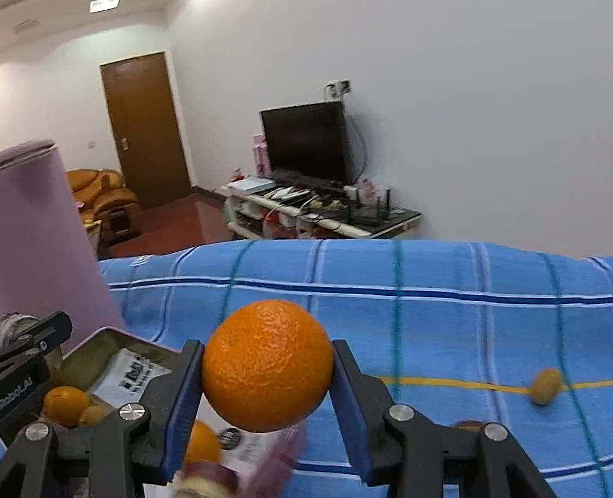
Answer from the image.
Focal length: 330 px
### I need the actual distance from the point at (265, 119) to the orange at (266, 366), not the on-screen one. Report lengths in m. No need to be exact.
distance from the point at (265, 119) to the orange at (266, 366) is roughly 2.2 m

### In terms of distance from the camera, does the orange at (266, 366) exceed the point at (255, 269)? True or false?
false

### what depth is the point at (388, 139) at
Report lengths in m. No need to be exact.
The distance from the camera to the point at (388, 139) comes out to 1.6 m.

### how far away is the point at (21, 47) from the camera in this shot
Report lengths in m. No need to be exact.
Seen from the camera, the point at (21, 47) lies at a depth of 2.4 m.

